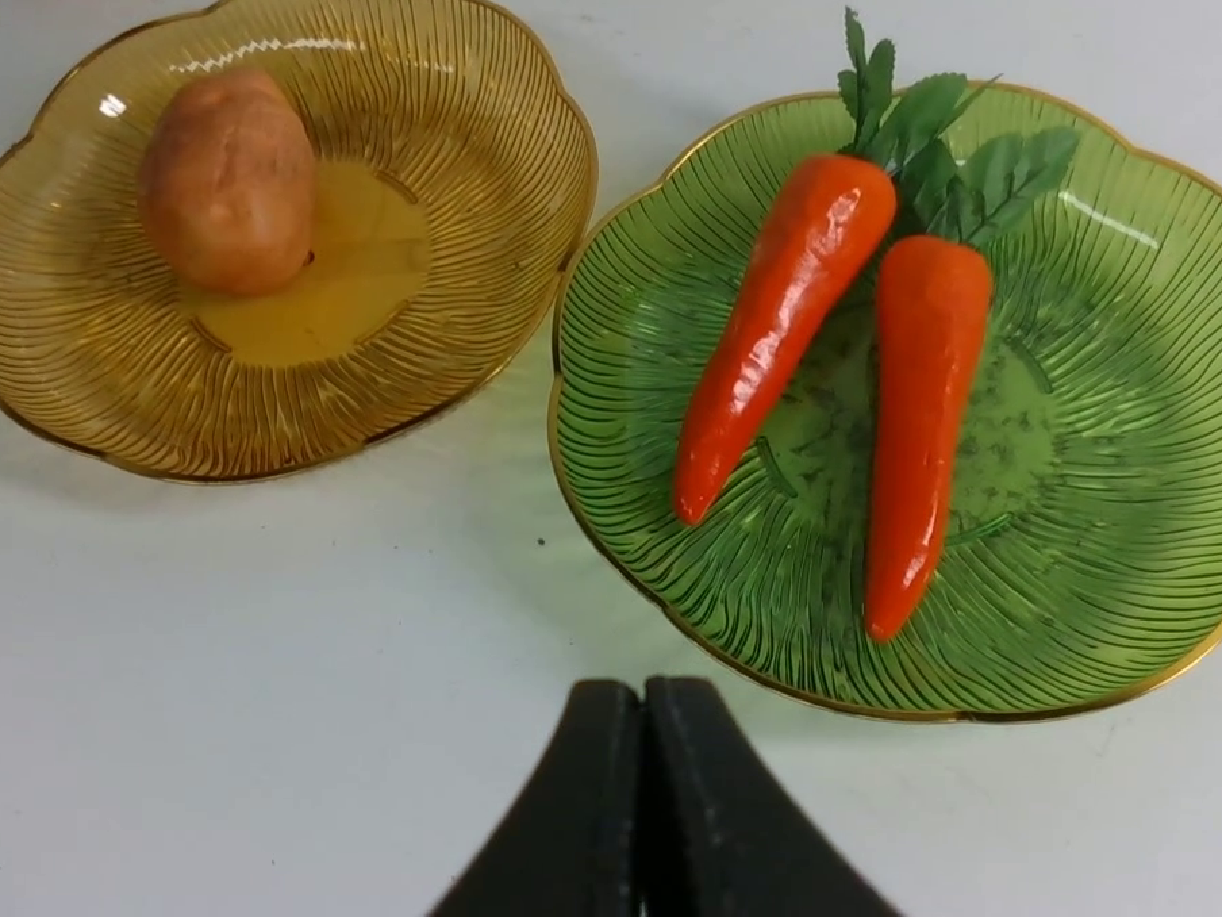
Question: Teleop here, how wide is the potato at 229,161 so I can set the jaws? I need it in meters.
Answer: Around 0.065 meters.

